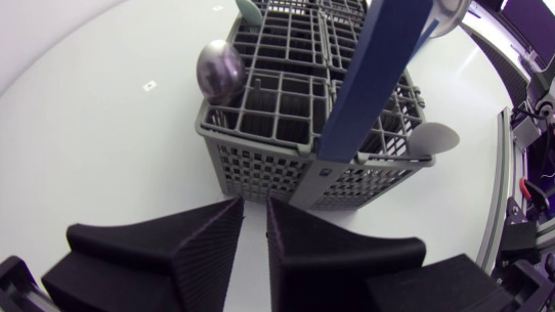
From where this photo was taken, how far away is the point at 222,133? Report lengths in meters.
It's about 0.134 meters away.

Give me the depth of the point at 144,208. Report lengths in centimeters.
About 20.5 centimeters.

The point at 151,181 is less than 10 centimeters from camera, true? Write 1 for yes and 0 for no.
0

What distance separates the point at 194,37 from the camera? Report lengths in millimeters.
The camera is 332 millimeters from the point at 194,37.

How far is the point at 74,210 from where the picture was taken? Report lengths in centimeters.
The point at 74,210 sits about 18.6 centimeters away.

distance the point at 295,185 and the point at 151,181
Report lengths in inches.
Roughly 6.0 inches in a straight line.

